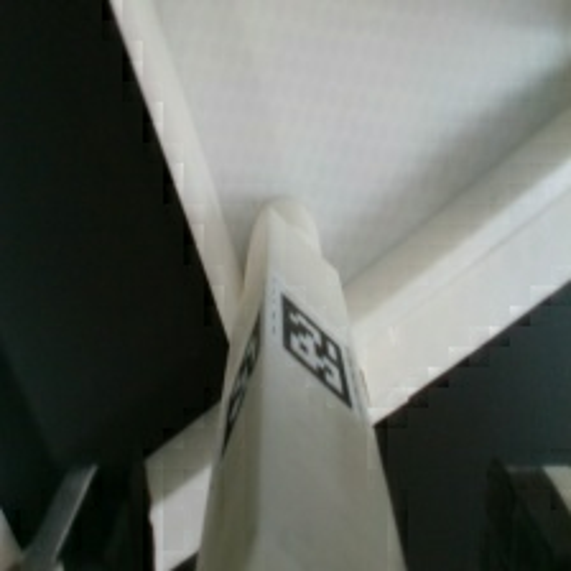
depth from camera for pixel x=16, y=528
21.3 centimeters
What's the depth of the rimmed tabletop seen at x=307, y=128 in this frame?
17.6 centimeters
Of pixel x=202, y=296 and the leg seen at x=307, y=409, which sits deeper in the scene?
pixel x=202, y=296
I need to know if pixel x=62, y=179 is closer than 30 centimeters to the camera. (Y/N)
Y
